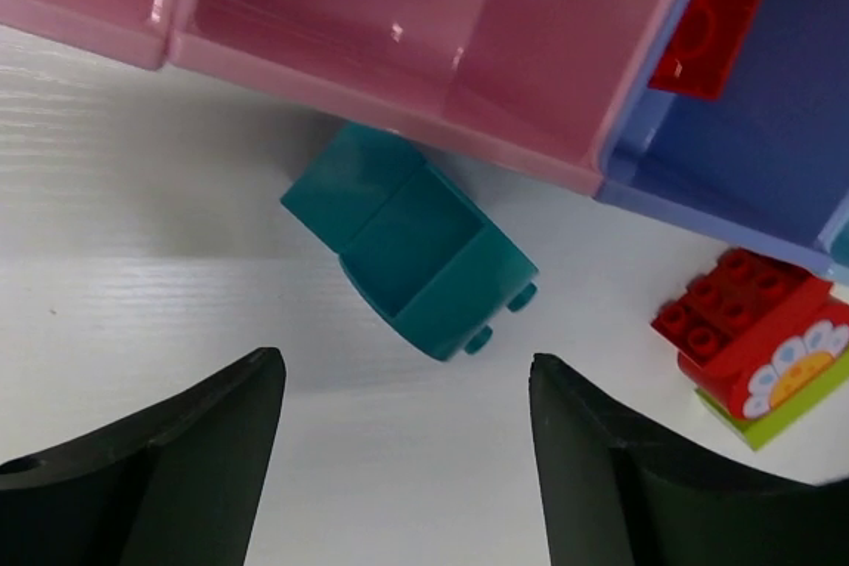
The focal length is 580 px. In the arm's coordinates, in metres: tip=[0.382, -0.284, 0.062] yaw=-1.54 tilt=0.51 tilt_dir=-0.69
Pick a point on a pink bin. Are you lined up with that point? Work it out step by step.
Pink bin: at (437, 28)
Going straight down, the gripper lands at: (354, 286)
Error right in the image ≈ 0.025 m
Error up in the image ≈ 0.076 m
Image right, in the arm's axes = (cos(yaw), sin(yaw)) = (cos(-1.54), sin(-1.54)) = (0.031, -1.000)
Image up, in the arm's axes = (-sin(yaw), cos(yaw)) = (1.000, 0.031)
Move = error right × image right + error up × image up = 0.025 × (0.031, -1.000) + 0.076 × (1.000, 0.031) = (0.077, -0.023) m
Target = tip + move = (0.382, -0.284) + (0.077, -0.023) = (0.459, -0.307) m
Distance to move = √(0.077² + (-0.023)²) = 0.080 m
Lined up (within 0.02 m)? 0.080 ≥ 0.02, so no
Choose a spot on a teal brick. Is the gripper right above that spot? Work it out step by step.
Teal brick: at (415, 243)
Going straight down, the gripper lands at: (354, 286)
Error right in the image ≈ 0.004 m
Error up in the image ≈ 0.035 m
Image right, in the arm's axes = (cos(yaw), sin(yaw)) = (cos(-1.54), sin(-1.54)) = (0.031, -1.000)
Image up, in the arm's axes = (-sin(yaw), cos(yaw)) = (1.000, 0.031)
Move = error right × image right + error up × image up = 0.004 × (0.031, -1.000) + 0.035 × (1.000, 0.031) = (0.035, -0.003) m
Target = tip + move = (0.382, -0.284) + (0.035, -0.003) = (0.417, -0.287) m
Distance to move = √(0.035² + (-0.003)²) = 0.035 m
Lined up (within 0.02 m)? 0.035 ≥ 0.02, so no
